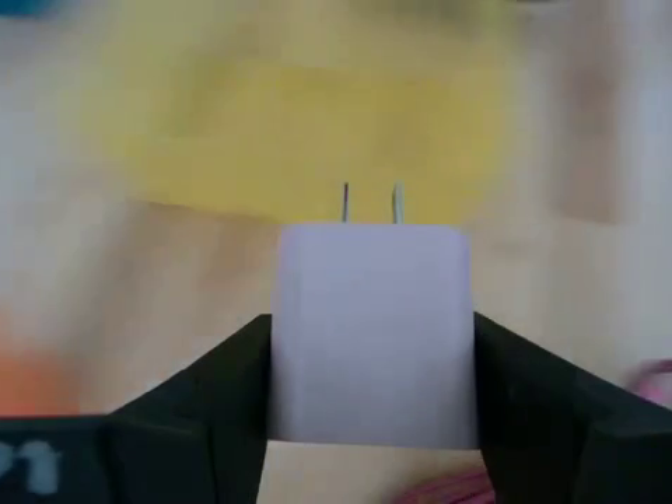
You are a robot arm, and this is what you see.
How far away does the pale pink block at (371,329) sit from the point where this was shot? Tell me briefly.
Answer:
The range from the camera to the pale pink block at (371,329) is 89 millimetres.
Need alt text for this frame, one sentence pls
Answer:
A black gripper holds a pale two-prong plug adapter above a blurred wood-toned surface.
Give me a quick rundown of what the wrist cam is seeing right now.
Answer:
A pale, rounded-corner power adapter with two flat metal prongs is held between two black gripper fingers. Behind it is a blurry, light wood-toned surface with a yellow patch near the top. There are also bits of orange at the left edge and pinkish-red at the lower right.
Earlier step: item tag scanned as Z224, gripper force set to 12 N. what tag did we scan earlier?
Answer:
The scanned item tag was Z224.
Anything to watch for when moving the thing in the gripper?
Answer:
Keep the exposed metal prongs from hitting anything, since they could bend.
